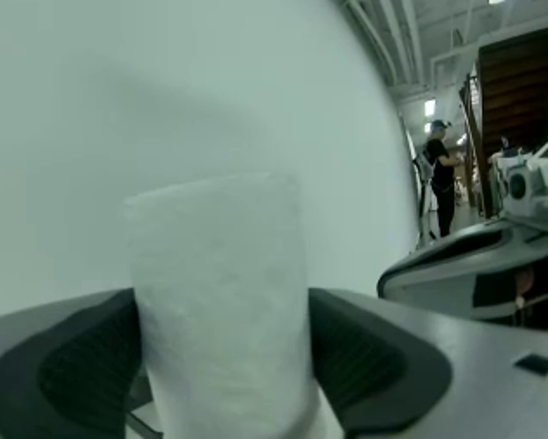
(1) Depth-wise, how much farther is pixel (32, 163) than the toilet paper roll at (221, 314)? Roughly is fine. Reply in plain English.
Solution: How much farther pixel (32, 163) is than the toilet paper roll at (221, 314) from the camera: 83 mm.
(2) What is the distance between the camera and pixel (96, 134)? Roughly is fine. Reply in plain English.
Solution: Along the camera's viewing axis, pixel (96, 134) is 204 mm out.
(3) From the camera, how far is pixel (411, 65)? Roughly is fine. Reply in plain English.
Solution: The z-distance from the camera to pixel (411, 65) is 2687 mm.
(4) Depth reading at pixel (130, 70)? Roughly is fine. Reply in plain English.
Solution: Looking through the camera, pixel (130, 70) is about 234 mm away.
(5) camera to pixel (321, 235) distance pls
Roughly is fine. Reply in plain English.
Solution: Measured from the camera, pixel (321, 235) is 659 mm away.
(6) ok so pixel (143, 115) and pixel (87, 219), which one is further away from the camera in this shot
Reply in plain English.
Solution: Of the two, pixel (143, 115) and pixel (87, 219), the farther is pixel (143, 115).
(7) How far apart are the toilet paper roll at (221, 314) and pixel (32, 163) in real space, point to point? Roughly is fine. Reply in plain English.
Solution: The toilet paper roll at (221, 314) and pixel (32, 163) are 210 mm apart.
